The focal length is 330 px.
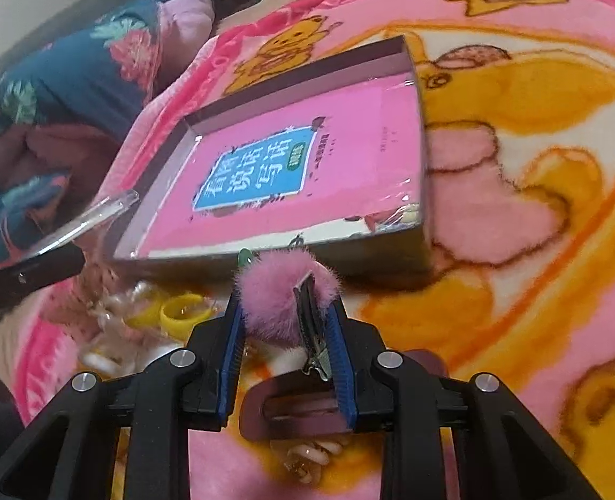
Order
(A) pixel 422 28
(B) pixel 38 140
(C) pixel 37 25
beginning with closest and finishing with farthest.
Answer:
(A) pixel 422 28, (B) pixel 38 140, (C) pixel 37 25

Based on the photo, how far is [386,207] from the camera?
201 mm

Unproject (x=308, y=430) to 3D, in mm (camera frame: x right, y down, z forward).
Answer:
(2, 76, 122)

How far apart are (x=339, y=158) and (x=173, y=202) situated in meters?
0.199

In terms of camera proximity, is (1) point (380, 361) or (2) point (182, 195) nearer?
(1) point (380, 361)

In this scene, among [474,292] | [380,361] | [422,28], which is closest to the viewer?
[380,361]

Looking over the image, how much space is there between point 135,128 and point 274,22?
35.5 centimetres

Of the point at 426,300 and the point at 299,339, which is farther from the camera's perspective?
the point at 426,300

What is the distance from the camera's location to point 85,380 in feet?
0.211

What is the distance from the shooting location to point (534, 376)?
113 mm

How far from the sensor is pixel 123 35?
18.88 inches

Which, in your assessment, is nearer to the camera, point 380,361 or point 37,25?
point 380,361

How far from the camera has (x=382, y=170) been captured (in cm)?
22.0

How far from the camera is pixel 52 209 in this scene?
1.533 ft

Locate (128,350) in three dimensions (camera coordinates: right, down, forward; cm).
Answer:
(-12.7, 7.6, 20.5)

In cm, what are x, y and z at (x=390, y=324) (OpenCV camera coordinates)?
(4.3, 3.9, 16.4)

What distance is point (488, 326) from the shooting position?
0.456 ft

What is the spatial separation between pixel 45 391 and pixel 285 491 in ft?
1.076

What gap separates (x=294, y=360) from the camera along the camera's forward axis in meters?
0.175

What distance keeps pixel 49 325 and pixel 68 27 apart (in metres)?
1.666

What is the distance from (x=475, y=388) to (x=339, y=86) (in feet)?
1.037

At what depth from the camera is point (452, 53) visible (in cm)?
26.7

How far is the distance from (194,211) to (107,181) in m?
0.302
